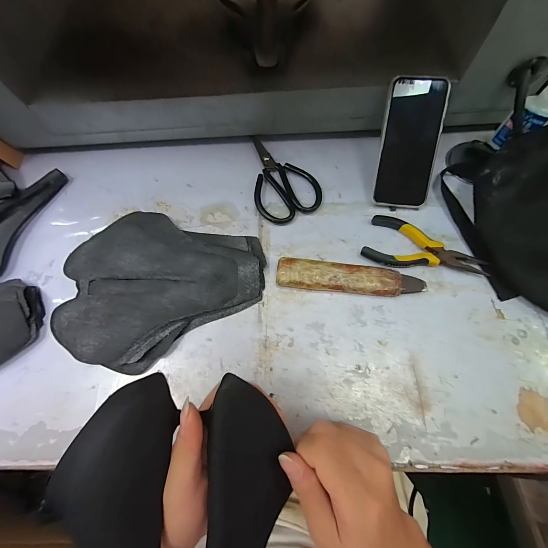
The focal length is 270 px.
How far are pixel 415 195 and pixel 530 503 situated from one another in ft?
3.30

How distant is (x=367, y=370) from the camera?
0.32 m

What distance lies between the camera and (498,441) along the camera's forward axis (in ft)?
0.95

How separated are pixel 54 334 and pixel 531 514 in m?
1.26

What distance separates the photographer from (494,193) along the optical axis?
34.1 centimetres

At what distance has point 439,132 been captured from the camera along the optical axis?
0.37 meters

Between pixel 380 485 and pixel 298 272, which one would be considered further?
pixel 298 272

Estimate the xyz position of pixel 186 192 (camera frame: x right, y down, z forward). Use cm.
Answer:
(-14.1, -13.0, 43.2)

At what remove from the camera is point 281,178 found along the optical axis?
42.3 cm

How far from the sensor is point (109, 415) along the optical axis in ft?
0.62

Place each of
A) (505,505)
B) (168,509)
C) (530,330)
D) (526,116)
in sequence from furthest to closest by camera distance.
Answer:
(505,505) → (526,116) → (530,330) → (168,509)

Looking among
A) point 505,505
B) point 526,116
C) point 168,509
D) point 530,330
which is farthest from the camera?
point 505,505

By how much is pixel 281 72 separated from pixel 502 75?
293mm

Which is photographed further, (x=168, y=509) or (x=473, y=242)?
(x=473, y=242)

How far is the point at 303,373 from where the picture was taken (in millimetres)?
327

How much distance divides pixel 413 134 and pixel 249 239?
0.27m

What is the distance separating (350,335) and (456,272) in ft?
0.55

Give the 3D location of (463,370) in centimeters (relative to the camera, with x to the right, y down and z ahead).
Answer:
(22.4, 11.4, 31.8)

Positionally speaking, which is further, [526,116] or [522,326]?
[526,116]

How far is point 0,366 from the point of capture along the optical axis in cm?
34.0

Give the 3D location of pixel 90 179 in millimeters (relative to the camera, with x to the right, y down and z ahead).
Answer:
(-310, -160, 453)

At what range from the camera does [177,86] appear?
1.331 ft

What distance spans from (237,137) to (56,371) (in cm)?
43.3
